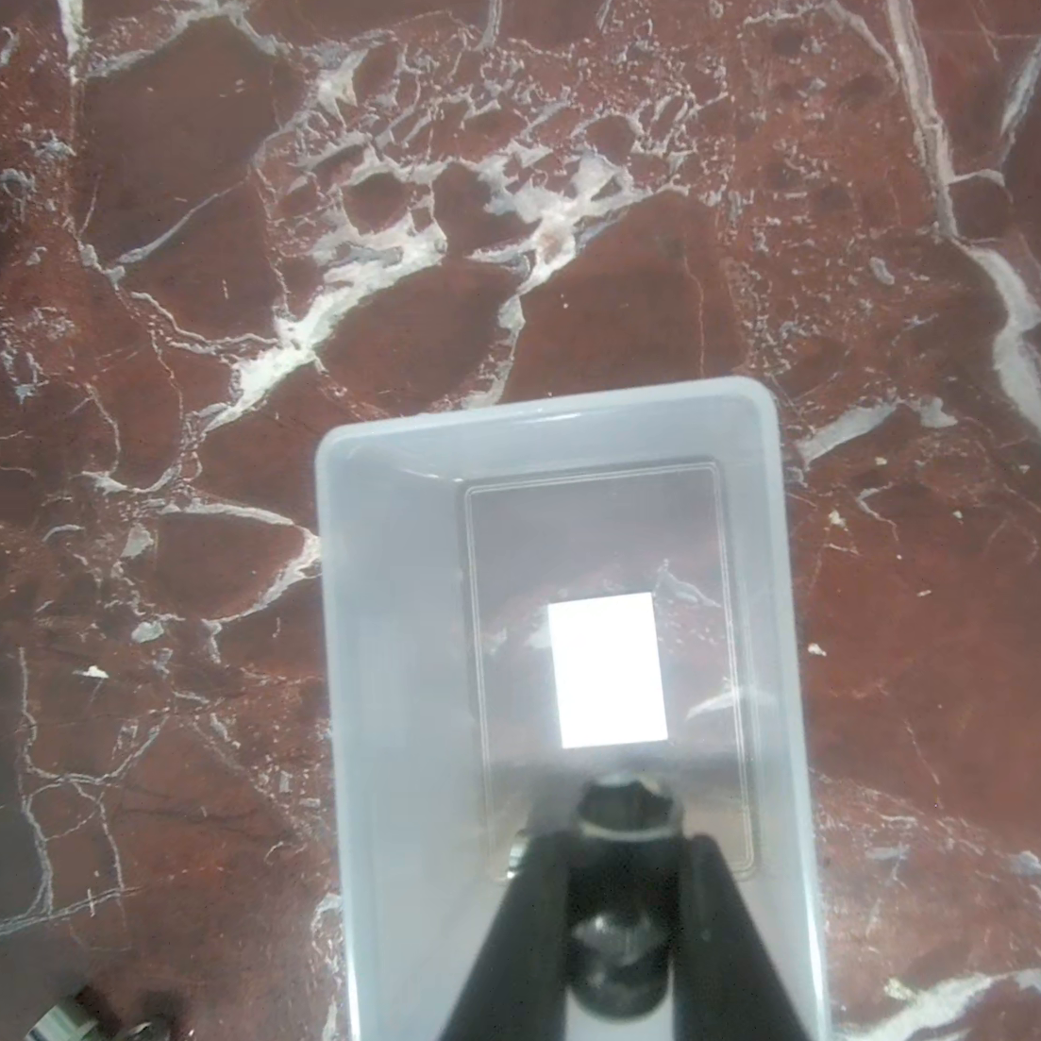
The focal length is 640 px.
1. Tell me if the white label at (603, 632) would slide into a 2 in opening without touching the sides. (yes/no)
yes
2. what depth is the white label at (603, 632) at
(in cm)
around 21.5 cm
